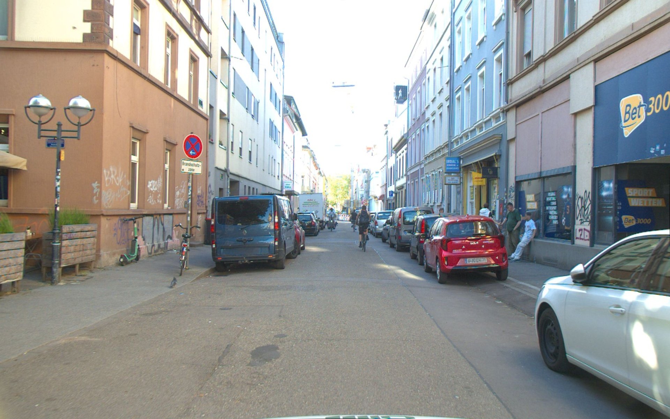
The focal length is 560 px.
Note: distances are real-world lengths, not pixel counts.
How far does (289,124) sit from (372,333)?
5655 cm

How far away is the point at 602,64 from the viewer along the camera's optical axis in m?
13.1

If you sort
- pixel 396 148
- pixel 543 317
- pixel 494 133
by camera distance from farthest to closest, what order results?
pixel 396 148 → pixel 494 133 → pixel 543 317

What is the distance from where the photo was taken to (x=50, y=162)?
11.2 meters

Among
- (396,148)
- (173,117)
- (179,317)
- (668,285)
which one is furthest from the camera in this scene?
(396,148)

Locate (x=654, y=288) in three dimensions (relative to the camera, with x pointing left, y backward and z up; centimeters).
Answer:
(-233, -419, -58)

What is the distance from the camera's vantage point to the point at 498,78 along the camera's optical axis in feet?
72.8

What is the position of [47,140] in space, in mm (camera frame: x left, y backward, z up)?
(6891, -13237, 1475)

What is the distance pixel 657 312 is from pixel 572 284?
135 cm

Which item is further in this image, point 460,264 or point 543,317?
point 460,264

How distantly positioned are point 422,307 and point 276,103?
43.1m

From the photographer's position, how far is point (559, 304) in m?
5.65

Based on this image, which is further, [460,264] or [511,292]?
[460,264]

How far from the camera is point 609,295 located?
4759 mm

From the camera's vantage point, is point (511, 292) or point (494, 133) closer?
point (511, 292)

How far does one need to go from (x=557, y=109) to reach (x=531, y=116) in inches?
77.9

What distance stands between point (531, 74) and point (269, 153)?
29.9 metres

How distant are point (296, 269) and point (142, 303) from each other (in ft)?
19.6

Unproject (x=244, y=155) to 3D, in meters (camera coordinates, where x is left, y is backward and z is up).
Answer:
(5.71, -33.43, 2.83)

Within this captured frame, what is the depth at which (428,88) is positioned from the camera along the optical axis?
40.4 m

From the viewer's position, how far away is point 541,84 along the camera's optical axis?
1655 centimetres

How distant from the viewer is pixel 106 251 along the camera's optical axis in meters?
13.8

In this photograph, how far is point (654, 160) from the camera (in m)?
12.5
